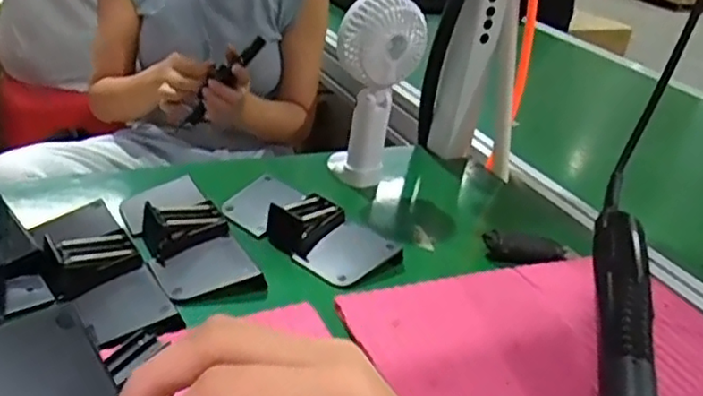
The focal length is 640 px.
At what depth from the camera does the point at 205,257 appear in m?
0.511

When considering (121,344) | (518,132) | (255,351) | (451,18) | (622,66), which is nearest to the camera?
(255,351)

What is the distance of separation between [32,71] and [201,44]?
80.5cm

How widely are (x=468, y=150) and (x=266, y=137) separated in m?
0.415

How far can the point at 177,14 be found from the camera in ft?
3.223

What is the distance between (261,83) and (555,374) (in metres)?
0.734

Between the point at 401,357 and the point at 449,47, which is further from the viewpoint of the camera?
the point at 449,47

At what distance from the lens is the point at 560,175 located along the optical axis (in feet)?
6.380

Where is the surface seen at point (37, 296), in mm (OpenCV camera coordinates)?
(-221, 69, 452)

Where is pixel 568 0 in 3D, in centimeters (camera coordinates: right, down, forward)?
(72.1, -65.6, 213.8)

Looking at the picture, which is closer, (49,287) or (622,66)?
(49,287)

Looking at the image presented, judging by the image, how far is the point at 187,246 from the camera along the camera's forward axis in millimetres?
523

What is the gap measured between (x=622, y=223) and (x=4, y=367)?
42.6 centimetres

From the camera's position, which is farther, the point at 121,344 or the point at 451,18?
the point at 451,18

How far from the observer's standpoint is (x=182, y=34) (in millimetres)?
1000

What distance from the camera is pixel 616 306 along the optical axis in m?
0.443

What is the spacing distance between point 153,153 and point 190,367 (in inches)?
33.25

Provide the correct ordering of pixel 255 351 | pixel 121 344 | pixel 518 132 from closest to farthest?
1. pixel 255 351
2. pixel 121 344
3. pixel 518 132

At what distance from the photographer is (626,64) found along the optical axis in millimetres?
1376

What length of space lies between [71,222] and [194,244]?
0.096 metres

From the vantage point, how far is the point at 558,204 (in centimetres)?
72.4

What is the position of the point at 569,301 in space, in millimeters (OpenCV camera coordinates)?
(182, 86, 537)

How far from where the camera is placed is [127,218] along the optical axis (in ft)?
1.846
